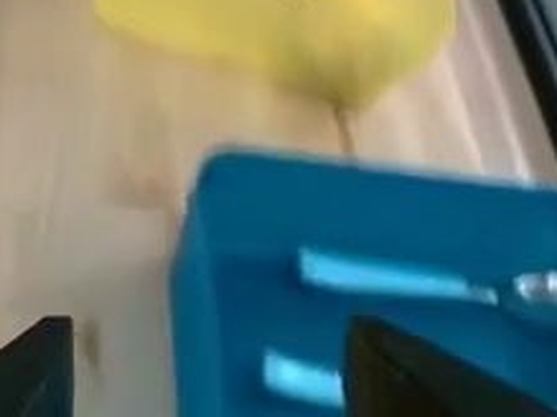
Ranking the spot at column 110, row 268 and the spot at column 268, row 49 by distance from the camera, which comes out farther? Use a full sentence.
When the spot at column 110, row 268 and the spot at column 268, row 49 are compared by camera distance, the farther is the spot at column 268, row 49.
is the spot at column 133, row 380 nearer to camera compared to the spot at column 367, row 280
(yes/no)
yes
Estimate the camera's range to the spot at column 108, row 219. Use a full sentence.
The z-distance from the camera to the spot at column 108, row 219 is 0.370 m.
